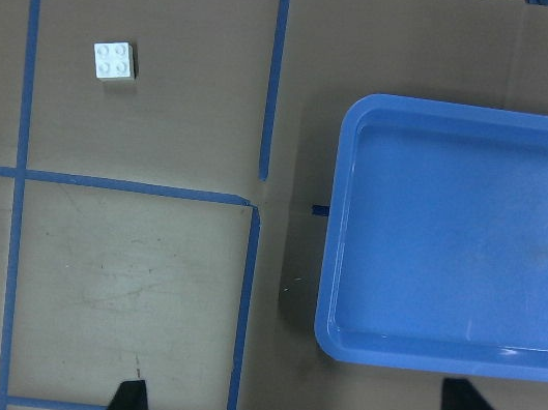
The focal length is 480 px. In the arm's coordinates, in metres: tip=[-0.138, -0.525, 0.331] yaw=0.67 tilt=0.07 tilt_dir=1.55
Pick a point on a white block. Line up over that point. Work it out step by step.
White block: at (113, 57)
Spot straight below the gripper: (259, 249)
Gap right in the image ≈ -0.138 m
Gap up in the image ≈ 0.193 m
Image right, in the arm's axes = (cos(yaw), sin(yaw)) = (cos(0.67), sin(0.67)) = (0.784, 0.621)
Image up, in the arm's axes = (-sin(yaw), cos(yaw)) = (-0.621, 0.784)
Move = gap right · image right + gap up · image up = -0.138 · (0.784, 0.621) + 0.193 · (-0.621, 0.784) = (-0.228, 0.066) m
New position = tip + move = (-0.138, -0.525) + (-0.228, 0.066) = (-0.366, -0.459) m
Length of the move = √((-0.228)² + 0.066²) = 0.237 m
Lined up to begin with (within 0.02 m)? 0.237 ≥ 0.02, so no
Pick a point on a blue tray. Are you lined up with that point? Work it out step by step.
Blue tray: at (456, 269)
Spot straight below the gripper: (259, 249)
Gap right in the image ≈ 0.206 m
Gap up in the image ≈ -0.027 m
Image right, in the arm's axes = (cos(yaw), sin(yaw)) = (cos(0.67), sin(0.67)) = (0.784, 0.621)
Image up, in the arm's axes = (-sin(yaw), cos(yaw)) = (-0.621, 0.784)
Move = gap right · image right + gap up · image up = 0.206 · (0.784, 0.621) + (-0.027) · (-0.621, 0.784) = (0.178, 0.107) m
New position = tip + move = (-0.138, -0.525) + (0.178, 0.107) = (0.040, -0.418) m
Length of the move = √(0.178² + 0.107²) = 0.208 m
Lined up (within 0.02 m)? 0.208 ≥ 0.02, so no
